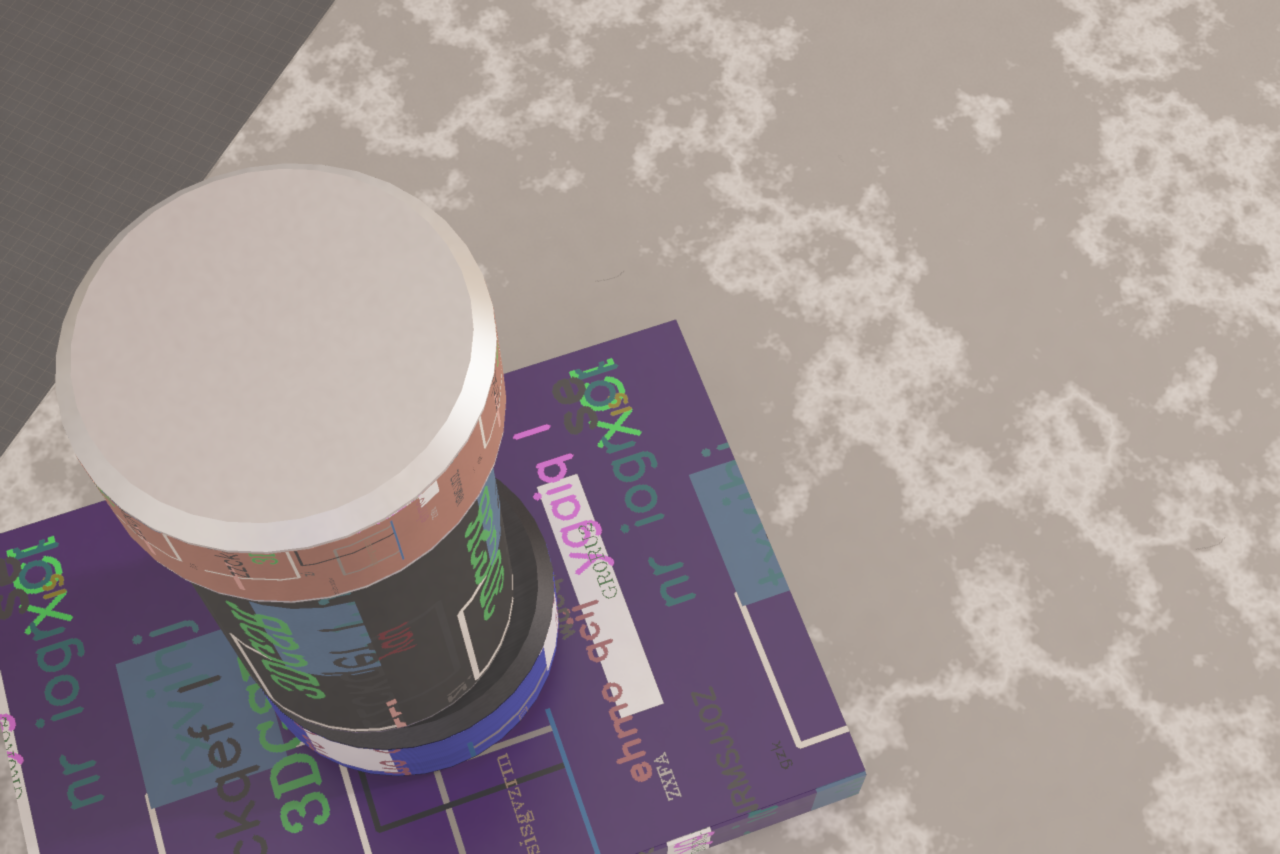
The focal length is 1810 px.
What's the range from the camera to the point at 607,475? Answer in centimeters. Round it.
53cm

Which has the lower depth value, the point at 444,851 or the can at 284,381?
the can at 284,381

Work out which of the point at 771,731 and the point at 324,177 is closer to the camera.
the point at 324,177

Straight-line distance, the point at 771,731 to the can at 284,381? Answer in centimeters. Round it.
21cm

